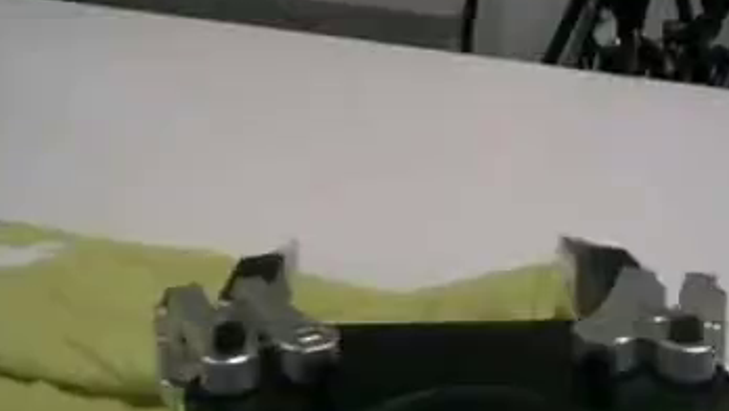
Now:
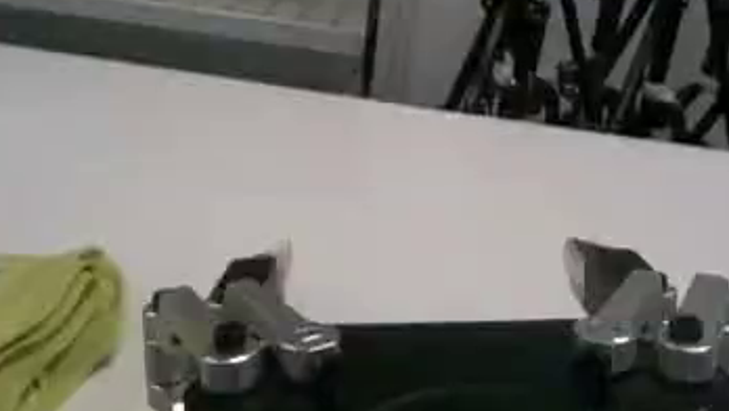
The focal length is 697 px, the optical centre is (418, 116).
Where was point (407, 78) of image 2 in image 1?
[500, 39]
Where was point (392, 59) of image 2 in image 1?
[492, 21]
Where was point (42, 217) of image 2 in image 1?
[173, 175]
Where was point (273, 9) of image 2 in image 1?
out of view
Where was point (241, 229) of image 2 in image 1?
[370, 189]
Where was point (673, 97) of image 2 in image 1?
out of view
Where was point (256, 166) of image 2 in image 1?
[376, 126]
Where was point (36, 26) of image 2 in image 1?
out of view
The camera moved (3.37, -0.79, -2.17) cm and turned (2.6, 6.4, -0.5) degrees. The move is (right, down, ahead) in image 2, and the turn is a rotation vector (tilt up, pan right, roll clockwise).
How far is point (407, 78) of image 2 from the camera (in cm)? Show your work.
Match in image 1: (500, 39)
Lens distortion: small
With the camera's turn undone = (500, 39) rotated by (-2.6, -6.4, 0.5) degrees = (422, 72)
Shift in x = 422 − 407 = 15 px
Pixels from centre = 422 − 418 = 4 px
Depth = (focal length × move right − pixels from centre × move ahead) ÷ shift = (697 × 3.37 − 4 × (-2.17)) ÷ 15 = (2348.89 − (-8.68)) ÷ 15 = 2357.57 ÷ 15 = 157.2 cm
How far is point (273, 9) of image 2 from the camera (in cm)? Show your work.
Match in image 1: out of view, so can't triangulate
Depth ≈ 118.9 cm
